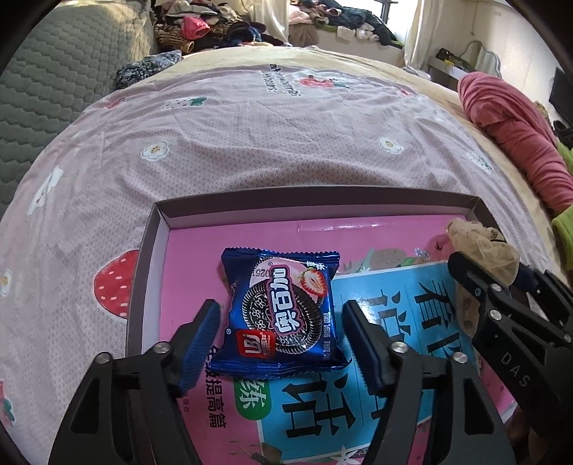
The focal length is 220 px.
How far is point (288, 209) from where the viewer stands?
156mm

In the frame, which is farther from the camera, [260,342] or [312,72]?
[312,72]

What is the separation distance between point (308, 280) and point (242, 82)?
401 millimetres

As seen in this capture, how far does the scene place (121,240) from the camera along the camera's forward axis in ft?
0.480

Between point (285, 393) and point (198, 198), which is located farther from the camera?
point (198, 198)

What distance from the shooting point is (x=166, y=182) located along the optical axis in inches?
6.98

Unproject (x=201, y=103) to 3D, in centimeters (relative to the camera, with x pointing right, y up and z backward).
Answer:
(-12.3, 21.4, -26.7)

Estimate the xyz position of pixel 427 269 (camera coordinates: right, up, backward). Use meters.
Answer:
(0.114, -0.020, -0.148)

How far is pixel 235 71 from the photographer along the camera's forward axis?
38.4cm

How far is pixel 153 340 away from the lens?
106 millimetres

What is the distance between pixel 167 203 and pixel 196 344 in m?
0.098

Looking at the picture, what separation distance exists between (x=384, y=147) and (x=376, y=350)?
23.2cm

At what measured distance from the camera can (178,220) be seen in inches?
5.74

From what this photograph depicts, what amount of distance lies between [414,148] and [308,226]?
0.201 m

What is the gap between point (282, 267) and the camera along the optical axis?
0.382 ft

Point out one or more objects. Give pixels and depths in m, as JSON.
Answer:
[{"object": "shallow dark box", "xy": [315, 202], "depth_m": 0.155}, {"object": "blue cookie packet", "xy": [283, 315], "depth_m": 0.104}, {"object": "pink strawberry-print bedspread", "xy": [251, 125], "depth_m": 0.225}]

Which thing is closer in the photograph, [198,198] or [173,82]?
[198,198]

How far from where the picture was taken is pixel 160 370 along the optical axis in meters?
0.059
